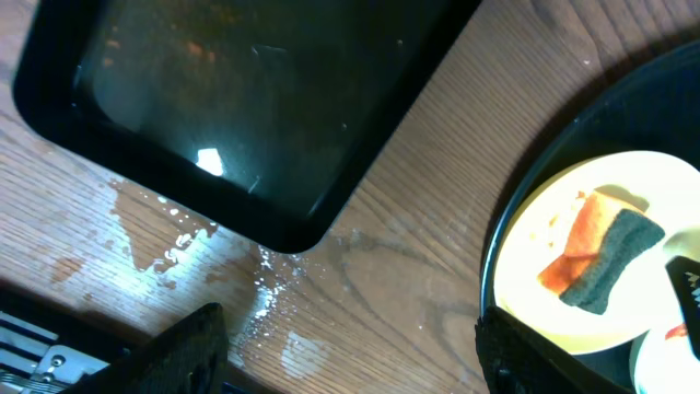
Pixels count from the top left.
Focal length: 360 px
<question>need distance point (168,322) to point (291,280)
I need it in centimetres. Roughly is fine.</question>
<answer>~11 centimeters</answer>
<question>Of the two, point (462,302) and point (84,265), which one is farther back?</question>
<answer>point (462,302)</answer>
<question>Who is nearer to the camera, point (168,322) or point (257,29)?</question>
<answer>point (257,29)</answer>
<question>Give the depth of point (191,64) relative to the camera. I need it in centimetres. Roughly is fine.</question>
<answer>~22 centimeters</answer>
